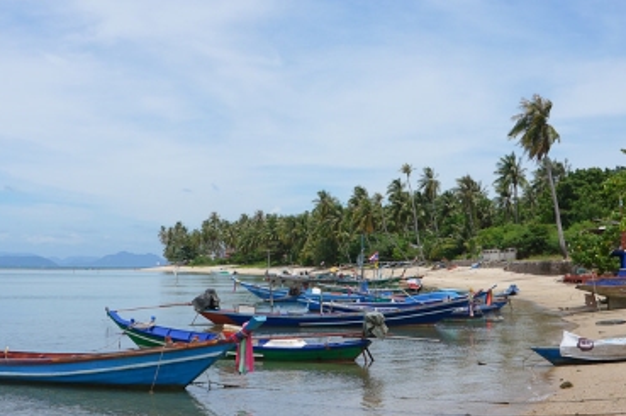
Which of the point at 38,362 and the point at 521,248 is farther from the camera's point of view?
the point at 521,248

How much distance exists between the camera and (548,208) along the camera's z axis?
7297cm

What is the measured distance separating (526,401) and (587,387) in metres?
1.23

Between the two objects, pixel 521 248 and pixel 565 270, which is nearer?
pixel 565 270

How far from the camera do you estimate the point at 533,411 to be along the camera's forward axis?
13623 millimetres

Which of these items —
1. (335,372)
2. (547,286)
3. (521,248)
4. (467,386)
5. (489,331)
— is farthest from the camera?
(521,248)

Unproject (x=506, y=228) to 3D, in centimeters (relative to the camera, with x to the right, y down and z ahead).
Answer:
(1981, 207, 7756)

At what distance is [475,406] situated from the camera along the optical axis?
50.0 ft

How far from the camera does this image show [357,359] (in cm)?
2391

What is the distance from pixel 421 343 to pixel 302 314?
19.0ft

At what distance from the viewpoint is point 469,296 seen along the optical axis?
3535 centimetres

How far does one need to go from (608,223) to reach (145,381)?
23.7m

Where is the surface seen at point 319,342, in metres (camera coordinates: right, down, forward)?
(0.21, 4.08, 23.25)

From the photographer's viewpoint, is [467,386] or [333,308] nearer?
[467,386]

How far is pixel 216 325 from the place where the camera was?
3350 centimetres

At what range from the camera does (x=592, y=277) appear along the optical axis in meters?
35.9

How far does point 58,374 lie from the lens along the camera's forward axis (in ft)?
63.7

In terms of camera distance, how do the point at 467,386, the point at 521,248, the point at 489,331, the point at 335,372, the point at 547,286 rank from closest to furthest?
the point at 467,386, the point at 335,372, the point at 489,331, the point at 547,286, the point at 521,248

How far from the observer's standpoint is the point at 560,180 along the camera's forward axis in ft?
245

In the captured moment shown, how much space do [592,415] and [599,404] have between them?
3.38 feet

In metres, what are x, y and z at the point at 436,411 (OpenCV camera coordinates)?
(2.46, 4.04, 15.17)

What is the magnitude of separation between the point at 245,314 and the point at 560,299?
1888 cm

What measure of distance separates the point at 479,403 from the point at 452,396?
1.30 metres
